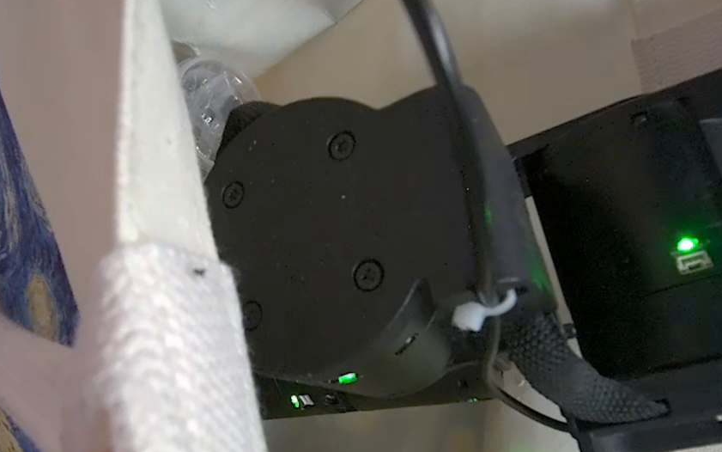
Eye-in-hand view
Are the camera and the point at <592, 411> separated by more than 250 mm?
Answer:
nope
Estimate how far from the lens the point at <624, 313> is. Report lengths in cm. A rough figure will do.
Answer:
about 17 cm
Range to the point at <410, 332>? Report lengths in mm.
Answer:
about 118 mm
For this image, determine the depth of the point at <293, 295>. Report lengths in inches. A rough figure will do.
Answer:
about 5 in
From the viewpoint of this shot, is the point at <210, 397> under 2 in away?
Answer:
nope
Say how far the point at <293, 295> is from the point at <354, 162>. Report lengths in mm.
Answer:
about 29 mm
